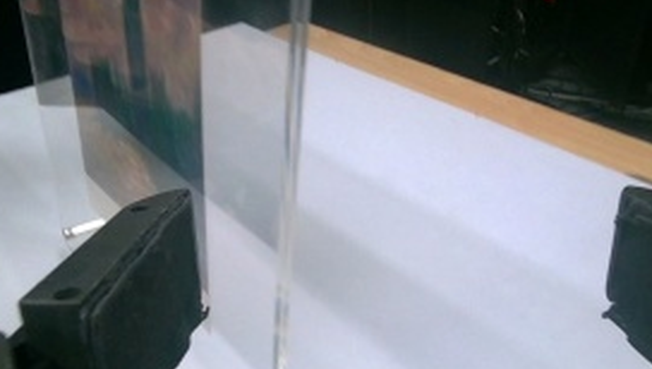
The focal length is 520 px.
larger camera distance the spot at [116, 346] or the spot at [248, 204]	spot at [248, 204]
depth gap the spot at [372, 1] vs the spot at [420, 65] (millimetres)	954
the spot at [22, 226] depth estimate (millimetres)	394
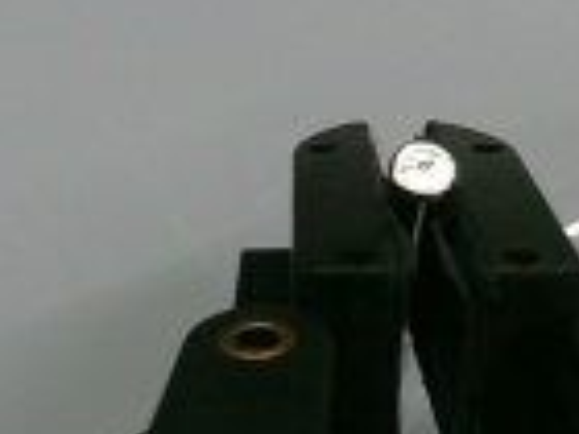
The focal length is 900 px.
larger camera distance the spot at [477, 117] or the spot at [68, 382]	spot at [477, 117]
depth gap the spot at [456, 55] vs the spot at [184, 299] (millimetres)	26
the spot at [175, 6] depth estimate (millimetres)	188
